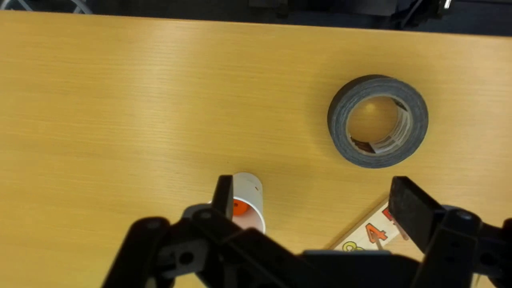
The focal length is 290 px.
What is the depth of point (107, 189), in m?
0.52
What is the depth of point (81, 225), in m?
0.56
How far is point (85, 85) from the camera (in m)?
0.46
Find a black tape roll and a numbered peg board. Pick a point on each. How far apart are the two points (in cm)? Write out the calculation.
Black tape roll: at (379, 154), depth ~ 39.6 cm
Numbered peg board: at (376, 226), depth ~ 47.2 cm
Difference across the image ~ 12.1 cm
Depth difference = 47.2 - 39.6 = 7.6 cm
Distance = sqrt(difference across the image**2 + depth difference**2) = sqrt(12.1**2 + 7.6**2) = 14.3 cm
